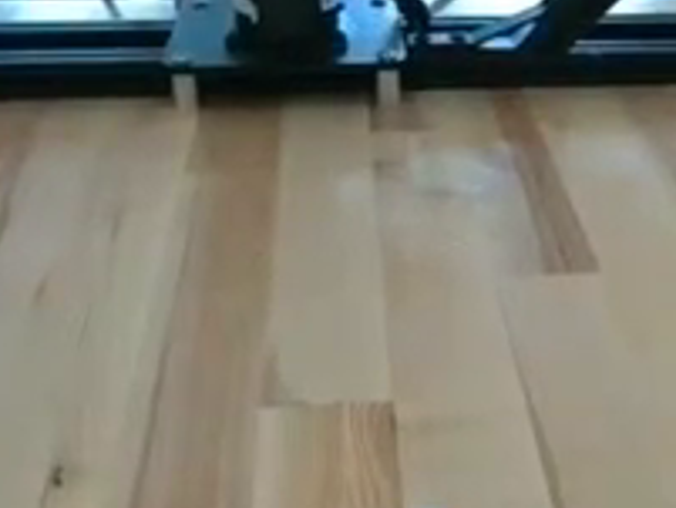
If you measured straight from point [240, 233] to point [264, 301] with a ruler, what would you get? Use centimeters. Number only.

5.8

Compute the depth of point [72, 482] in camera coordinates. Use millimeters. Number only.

340

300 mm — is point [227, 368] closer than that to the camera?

No

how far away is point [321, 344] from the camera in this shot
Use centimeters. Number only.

39.8

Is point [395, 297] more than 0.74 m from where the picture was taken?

No

